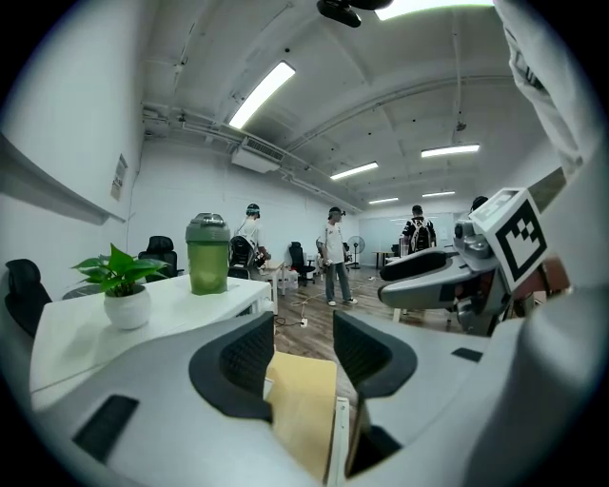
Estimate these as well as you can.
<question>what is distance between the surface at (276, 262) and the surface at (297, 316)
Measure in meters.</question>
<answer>1.08 metres</answer>
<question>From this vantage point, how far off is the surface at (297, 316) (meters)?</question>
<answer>2.03 metres</answer>
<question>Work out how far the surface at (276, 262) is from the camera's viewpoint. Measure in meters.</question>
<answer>2.70 metres</answer>
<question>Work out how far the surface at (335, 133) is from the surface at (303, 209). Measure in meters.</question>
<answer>2.34 metres</answer>
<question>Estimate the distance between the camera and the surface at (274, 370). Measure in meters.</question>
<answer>0.33 metres</answer>
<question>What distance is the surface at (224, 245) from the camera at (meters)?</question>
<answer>0.25 metres</answer>
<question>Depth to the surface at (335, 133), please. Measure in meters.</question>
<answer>2.79 metres</answer>
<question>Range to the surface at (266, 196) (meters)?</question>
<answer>3.53 metres</answer>
